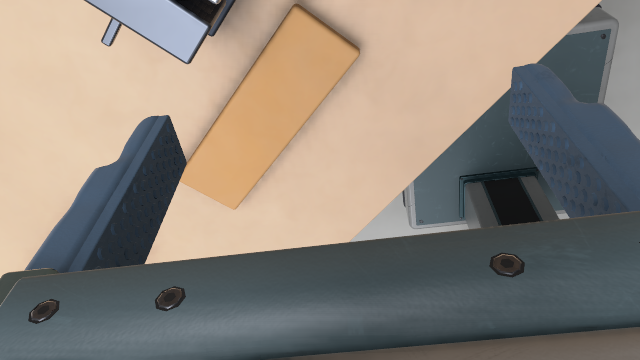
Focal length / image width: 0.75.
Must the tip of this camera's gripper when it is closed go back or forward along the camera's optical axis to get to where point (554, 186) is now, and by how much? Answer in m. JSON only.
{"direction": "back", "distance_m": 0.034}

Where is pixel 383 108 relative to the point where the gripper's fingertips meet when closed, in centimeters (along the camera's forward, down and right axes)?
(29.9, -4.7, 5.4)

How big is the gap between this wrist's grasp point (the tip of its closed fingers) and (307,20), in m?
0.26

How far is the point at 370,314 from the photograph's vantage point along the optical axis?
66 mm

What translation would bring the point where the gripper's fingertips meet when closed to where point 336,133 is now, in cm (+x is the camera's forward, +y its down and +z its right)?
(31.7, -2.5, 1.0)

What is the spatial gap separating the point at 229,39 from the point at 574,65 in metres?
0.82

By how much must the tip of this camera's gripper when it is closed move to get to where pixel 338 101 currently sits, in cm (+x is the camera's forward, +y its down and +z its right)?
(29.6, -5.3, 1.1)

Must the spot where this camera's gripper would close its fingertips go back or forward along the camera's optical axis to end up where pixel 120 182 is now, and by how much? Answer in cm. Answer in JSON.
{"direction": "back", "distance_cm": 3.2}

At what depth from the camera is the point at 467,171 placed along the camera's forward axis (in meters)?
1.15

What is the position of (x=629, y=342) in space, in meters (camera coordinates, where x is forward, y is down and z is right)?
(0.057, 0.019, 0.036)

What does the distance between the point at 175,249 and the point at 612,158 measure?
535 mm

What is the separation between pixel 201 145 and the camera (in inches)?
18.71

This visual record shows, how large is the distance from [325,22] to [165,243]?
32.2cm

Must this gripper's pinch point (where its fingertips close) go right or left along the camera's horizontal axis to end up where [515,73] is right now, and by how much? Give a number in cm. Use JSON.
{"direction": "right", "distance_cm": 5.4}

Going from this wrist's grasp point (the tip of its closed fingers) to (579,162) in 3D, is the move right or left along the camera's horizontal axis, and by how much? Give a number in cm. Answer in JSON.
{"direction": "right", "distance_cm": 5.3}

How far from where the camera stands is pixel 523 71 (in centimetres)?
14.7

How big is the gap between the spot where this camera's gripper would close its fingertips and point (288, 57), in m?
0.27

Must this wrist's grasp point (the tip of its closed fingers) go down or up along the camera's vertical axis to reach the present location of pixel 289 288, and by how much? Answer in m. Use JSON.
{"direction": "down", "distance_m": 0.037}

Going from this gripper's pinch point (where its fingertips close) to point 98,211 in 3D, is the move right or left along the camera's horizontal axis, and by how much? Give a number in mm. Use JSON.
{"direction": "left", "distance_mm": 61}

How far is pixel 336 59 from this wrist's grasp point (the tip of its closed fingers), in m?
0.27
